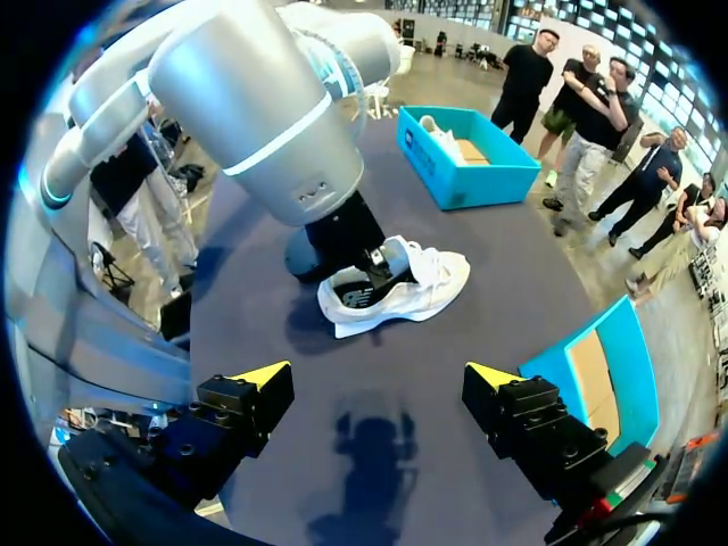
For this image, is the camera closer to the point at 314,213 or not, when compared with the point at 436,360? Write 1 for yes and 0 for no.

1

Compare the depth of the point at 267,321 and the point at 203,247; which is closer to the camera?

point at 267,321

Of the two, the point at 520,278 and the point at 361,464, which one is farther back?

point at 520,278

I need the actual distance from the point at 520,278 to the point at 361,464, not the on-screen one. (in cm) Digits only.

50.7

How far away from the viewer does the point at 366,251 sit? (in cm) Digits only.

25.5

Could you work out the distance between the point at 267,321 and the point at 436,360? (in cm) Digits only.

32.4

